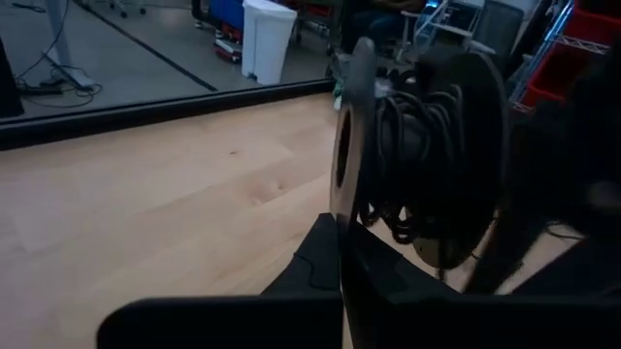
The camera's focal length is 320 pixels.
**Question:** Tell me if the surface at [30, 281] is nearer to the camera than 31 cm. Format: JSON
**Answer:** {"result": true}

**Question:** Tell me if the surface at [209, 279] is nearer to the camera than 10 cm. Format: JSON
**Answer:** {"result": false}

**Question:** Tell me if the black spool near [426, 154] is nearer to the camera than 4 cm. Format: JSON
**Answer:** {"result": false}

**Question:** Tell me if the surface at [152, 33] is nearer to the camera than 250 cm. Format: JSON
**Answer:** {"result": false}

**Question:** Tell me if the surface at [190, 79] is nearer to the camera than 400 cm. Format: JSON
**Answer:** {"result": true}

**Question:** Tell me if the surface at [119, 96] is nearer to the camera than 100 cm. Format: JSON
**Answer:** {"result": false}

